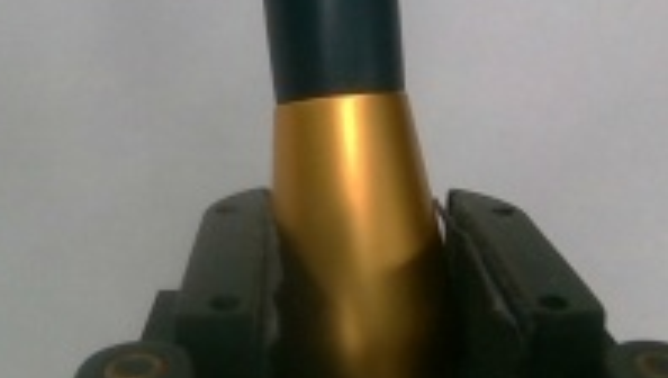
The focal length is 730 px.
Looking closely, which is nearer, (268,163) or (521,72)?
(268,163)

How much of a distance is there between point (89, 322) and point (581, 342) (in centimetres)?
10.5

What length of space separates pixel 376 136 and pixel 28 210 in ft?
0.300

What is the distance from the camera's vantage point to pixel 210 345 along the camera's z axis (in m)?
0.062

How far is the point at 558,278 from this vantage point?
70mm

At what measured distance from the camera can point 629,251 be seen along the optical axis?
0.178 m

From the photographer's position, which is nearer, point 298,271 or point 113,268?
point 298,271

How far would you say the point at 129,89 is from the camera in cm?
15.3

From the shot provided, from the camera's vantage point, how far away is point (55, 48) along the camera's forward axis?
0.150 m

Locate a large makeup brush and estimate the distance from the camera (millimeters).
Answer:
[352,221], 77 millimeters

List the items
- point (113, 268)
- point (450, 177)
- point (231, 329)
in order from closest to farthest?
1. point (231, 329)
2. point (113, 268)
3. point (450, 177)

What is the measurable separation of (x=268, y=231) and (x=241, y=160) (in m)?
0.077

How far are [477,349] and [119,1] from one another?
0.383 feet

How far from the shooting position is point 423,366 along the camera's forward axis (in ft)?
0.253

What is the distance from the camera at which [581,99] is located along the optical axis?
184 mm

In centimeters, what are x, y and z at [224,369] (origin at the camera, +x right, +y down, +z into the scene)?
(-1.0, 1.6, 6.2)

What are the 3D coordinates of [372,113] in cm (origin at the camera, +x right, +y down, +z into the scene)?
(0.4, -0.8, 7.8)

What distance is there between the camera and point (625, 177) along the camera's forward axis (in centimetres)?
18.3
